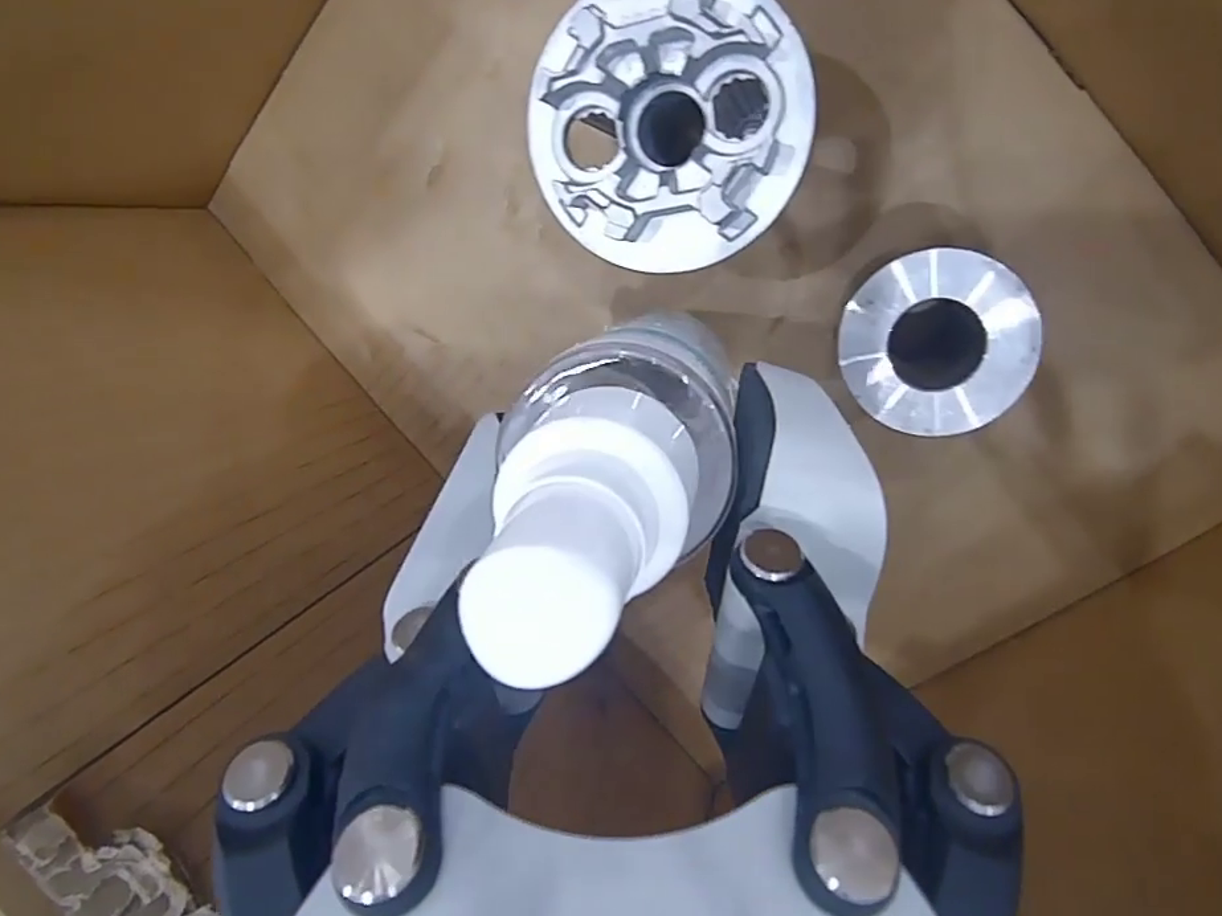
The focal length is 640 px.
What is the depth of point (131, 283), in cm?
18.7
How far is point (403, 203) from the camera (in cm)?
20.6
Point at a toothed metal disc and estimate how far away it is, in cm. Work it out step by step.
Pixel: (679, 221)
Opposite edges: (527, 115), (816, 115)
Apparent size = 816 - 527 = 289 px
Physical size ≈ 6.0 cm
Distance from the camera = focal length · physical size / apparent size = 640 · 6.0 / 289 = 13.3 cm
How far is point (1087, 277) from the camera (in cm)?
16.1
